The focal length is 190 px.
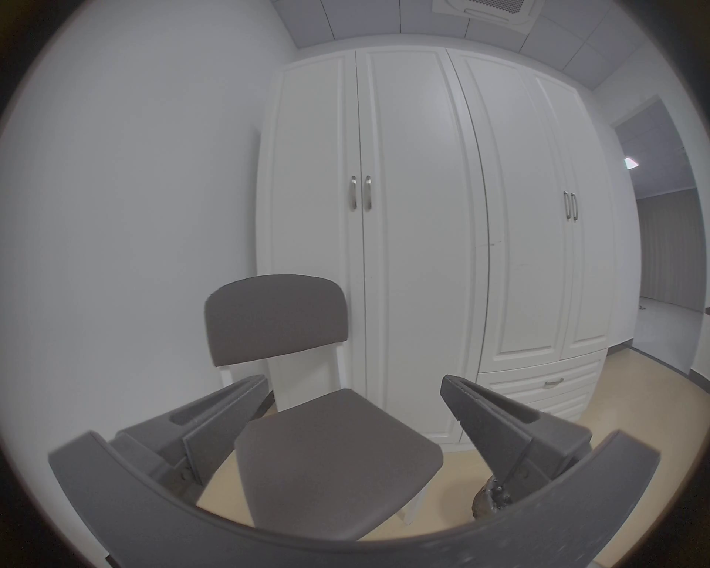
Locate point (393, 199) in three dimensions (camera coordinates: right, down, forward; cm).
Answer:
(11.8, -26.2, 55.6)

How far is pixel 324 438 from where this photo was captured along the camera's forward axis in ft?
1.202

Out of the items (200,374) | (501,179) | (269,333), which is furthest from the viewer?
(200,374)

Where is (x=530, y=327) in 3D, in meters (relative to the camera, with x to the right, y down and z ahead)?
(0.619, 0.152, 0.520)

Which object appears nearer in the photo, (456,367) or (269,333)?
(269,333)

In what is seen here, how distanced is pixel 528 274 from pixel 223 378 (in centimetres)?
94.8

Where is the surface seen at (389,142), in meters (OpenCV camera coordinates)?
(0.114, -0.464, 0.533)

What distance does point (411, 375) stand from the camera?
0.610 metres

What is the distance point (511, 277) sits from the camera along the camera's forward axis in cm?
51.8

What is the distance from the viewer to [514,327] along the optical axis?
20.90 inches

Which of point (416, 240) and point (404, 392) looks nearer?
point (416, 240)

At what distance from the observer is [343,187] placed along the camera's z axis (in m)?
0.575

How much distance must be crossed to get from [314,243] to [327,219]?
3.57 inches

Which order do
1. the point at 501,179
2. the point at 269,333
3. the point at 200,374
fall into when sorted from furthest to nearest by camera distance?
the point at 200,374 → the point at 501,179 → the point at 269,333

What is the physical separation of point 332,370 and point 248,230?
75.4 centimetres

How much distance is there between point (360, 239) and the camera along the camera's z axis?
587 millimetres

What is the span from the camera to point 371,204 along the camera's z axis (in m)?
0.568

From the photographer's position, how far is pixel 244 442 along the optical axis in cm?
32.4

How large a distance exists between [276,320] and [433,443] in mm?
473

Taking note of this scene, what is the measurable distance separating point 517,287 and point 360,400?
24.33 inches

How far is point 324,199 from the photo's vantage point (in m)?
0.591

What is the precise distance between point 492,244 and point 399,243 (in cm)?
29.9

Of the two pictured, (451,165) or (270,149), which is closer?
(451,165)
